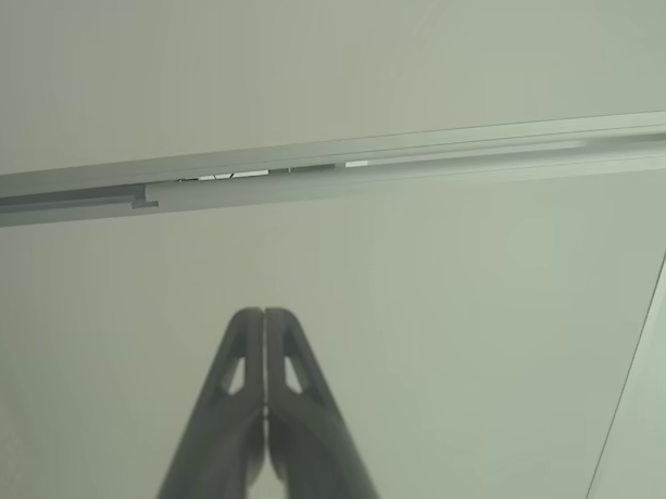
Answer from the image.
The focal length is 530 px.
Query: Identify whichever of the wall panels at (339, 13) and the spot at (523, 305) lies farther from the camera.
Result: The spot at (523, 305).
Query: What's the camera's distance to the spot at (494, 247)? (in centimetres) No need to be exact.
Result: ~80 cm.
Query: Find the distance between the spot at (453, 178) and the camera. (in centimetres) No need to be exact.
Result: ~73 cm.
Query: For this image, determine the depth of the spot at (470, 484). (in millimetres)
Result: ~1015 mm.
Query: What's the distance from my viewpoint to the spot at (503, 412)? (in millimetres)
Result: ~946 mm.
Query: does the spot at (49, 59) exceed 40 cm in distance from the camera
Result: Yes.
